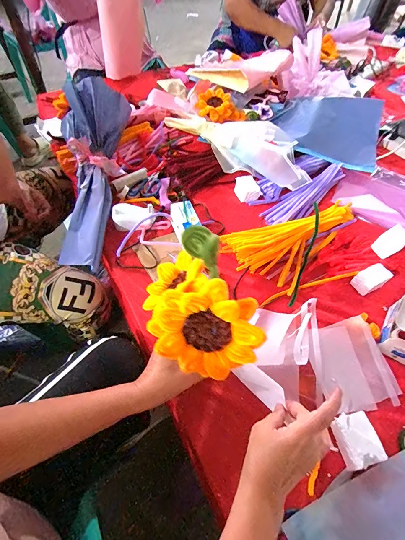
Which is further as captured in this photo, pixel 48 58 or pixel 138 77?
pixel 48 58

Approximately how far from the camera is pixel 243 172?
0.748m

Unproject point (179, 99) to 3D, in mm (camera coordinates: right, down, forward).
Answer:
(-72, -537, 879)

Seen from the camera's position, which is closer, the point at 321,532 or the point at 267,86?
the point at 321,532

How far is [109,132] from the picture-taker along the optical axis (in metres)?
0.774

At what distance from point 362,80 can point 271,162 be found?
823 millimetres

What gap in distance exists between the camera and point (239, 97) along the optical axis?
36.00 inches

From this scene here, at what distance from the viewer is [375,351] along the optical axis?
1.667ft

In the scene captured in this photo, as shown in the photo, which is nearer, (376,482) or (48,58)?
(376,482)

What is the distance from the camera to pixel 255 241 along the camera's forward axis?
0.598 metres

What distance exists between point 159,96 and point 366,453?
1088 mm

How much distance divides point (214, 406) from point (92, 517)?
265mm

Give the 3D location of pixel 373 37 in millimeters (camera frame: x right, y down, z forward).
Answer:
(915, -1247, 1494)

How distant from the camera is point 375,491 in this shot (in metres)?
0.392

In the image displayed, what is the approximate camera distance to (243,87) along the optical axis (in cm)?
85.4

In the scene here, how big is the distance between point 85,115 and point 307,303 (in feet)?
2.397

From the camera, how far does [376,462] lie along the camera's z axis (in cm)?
39.8

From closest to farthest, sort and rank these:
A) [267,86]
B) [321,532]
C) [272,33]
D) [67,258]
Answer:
[321,532]
[67,258]
[267,86]
[272,33]

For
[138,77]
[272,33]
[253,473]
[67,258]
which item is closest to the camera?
[253,473]

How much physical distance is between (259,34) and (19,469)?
1.858 meters

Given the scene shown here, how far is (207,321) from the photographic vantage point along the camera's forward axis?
0.884ft

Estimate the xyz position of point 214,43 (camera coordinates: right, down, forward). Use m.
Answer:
(0.065, -1.185, 1.463)

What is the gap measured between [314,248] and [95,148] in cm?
62.6
